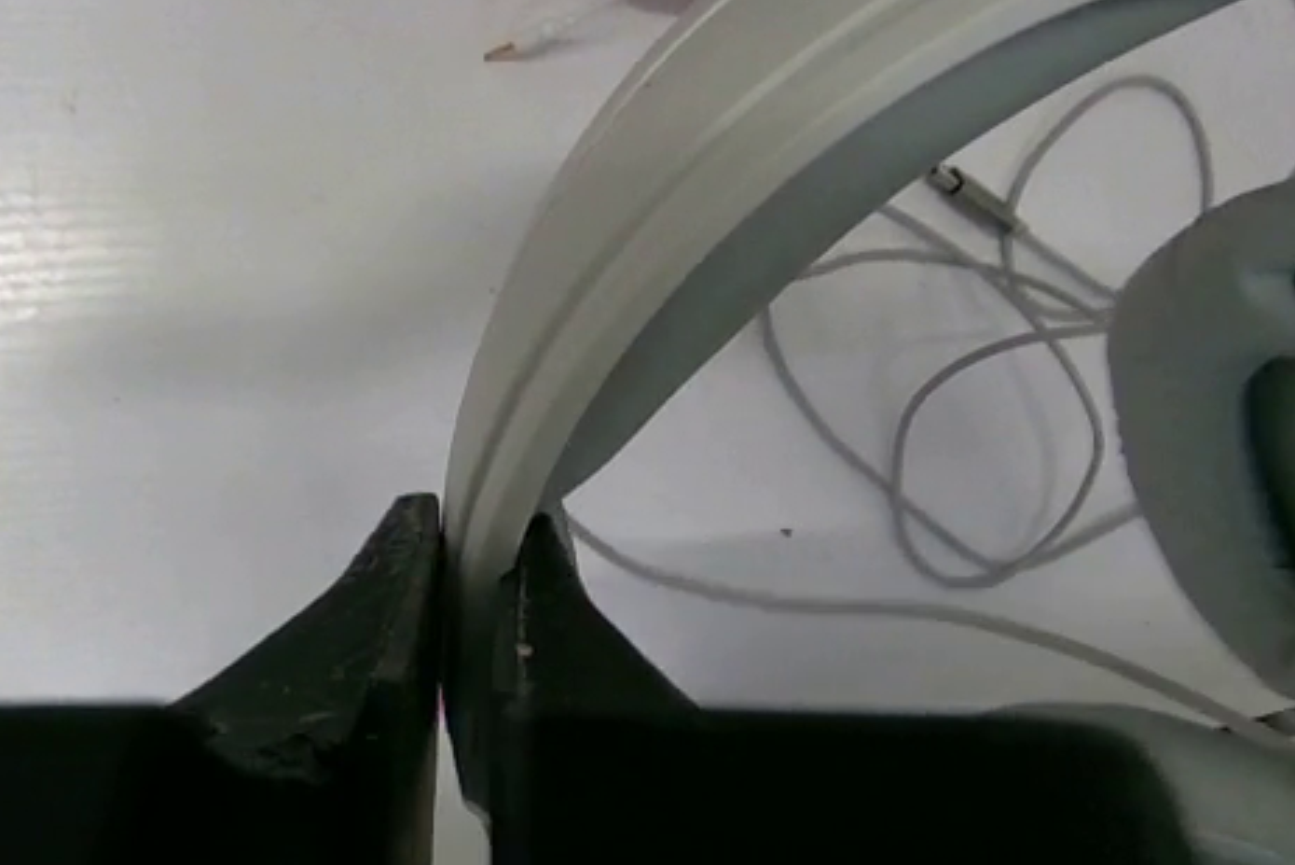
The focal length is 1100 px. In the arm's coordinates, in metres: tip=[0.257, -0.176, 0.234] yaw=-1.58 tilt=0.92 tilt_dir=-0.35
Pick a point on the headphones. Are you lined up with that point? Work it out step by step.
Headphones: at (868, 46)
Where the gripper would land, going straight down: (236, 437)
Offset right in the image: about 0.015 m
Offset up in the image: about 0.051 m
Image right, in the arm's axes = (cos(yaw), sin(yaw)) = (cos(-1.58), sin(-1.58)) = (-0.009, -1.000)
Image up, in the arm's axes = (-sin(yaw), cos(yaw)) = (1.000, -0.009)
Move = offset right * image right + offset up * image up = 0.015 * (-0.009, -1.000) + 0.051 * (1.000, -0.009) = (0.051, -0.015) m
Target = tip + move = (0.257, -0.176) + (0.051, -0.015) = (0.308, -0.191) m
Distance to move = sqrt(0.051^2 + (-0.015)^2) = 0.053 m
Lined up (within 0.02 m)? 0.053 >= 0.02, so no
